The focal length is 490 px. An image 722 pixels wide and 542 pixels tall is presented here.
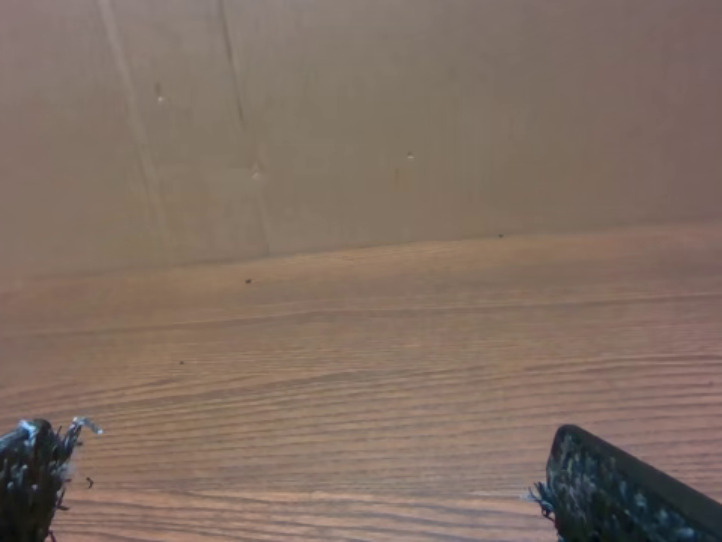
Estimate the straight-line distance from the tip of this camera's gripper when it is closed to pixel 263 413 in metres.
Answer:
0.297

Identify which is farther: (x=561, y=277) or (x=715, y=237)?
(x=715, y=237)

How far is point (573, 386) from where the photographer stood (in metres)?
0.369

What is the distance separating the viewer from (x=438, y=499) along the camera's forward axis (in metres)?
0.294

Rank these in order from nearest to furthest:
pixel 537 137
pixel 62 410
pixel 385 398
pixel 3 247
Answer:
1. pixel 385 398
2. pixel 62 410
3. pixel 537 137
4. pixel 3 247

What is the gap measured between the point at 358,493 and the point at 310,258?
1.194ft

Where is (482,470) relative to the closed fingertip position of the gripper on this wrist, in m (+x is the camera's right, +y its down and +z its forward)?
(0.084, 0.089, 0.216)

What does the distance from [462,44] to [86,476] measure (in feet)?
1.760

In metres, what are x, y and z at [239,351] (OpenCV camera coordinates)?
(-0.115, 0.076, 0.452)

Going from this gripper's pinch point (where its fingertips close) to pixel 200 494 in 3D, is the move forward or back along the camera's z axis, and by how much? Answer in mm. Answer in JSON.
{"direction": "forward", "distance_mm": 216}

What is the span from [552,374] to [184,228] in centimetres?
47.9

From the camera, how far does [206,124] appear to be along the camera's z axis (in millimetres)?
581

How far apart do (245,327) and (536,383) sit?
27.3 cm

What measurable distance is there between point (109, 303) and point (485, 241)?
46.7cm

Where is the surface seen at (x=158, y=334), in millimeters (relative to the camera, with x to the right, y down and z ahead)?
(-214, 68, 496)

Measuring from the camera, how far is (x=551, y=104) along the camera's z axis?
1.825 ft

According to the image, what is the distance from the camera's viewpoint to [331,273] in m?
0.578

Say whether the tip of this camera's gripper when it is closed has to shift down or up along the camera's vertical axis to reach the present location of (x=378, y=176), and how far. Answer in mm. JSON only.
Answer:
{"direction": "up", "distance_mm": 148}

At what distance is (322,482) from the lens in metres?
0.311

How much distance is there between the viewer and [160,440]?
0.357m

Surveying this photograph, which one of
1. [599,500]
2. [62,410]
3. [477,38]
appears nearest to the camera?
[599,500]

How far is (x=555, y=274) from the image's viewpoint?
1.692ft

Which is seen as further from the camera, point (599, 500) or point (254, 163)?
point (254, 163)

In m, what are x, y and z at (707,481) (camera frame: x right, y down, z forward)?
(0.192, 0.117, 0.291)

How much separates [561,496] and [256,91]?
55.7 centimetres

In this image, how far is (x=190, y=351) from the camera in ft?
1.511

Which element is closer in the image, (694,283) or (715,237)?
(694,283)
